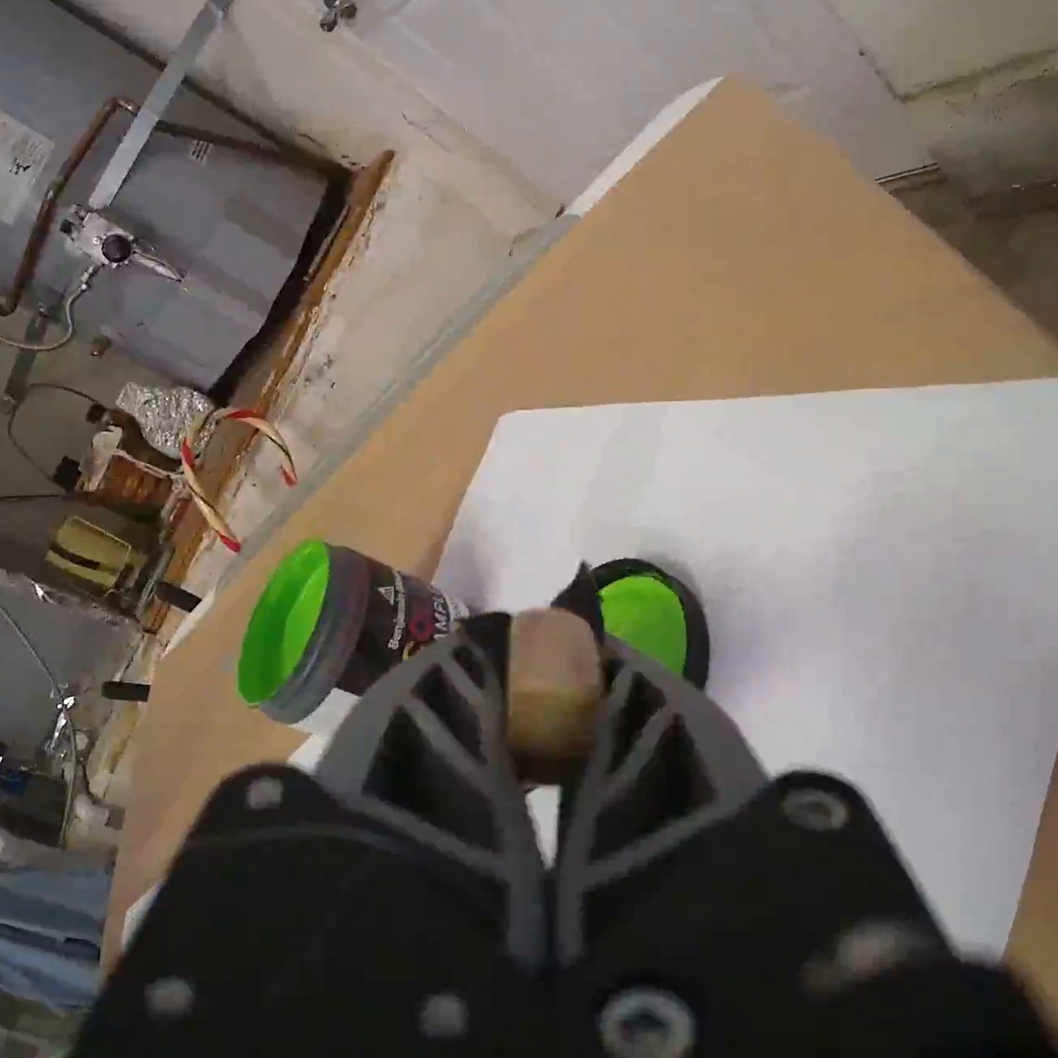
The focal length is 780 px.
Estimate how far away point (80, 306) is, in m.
1.60
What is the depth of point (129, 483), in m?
1.68
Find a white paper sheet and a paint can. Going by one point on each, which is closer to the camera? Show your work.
White paper sheet: at (884, 553), depth: about 20.7 cm
Paint can: at (339, 615), depth: about 27.9 cm
Compare the depths: 20.7 < 27.9
Closer: white paper sheet
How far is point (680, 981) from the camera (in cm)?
5.4
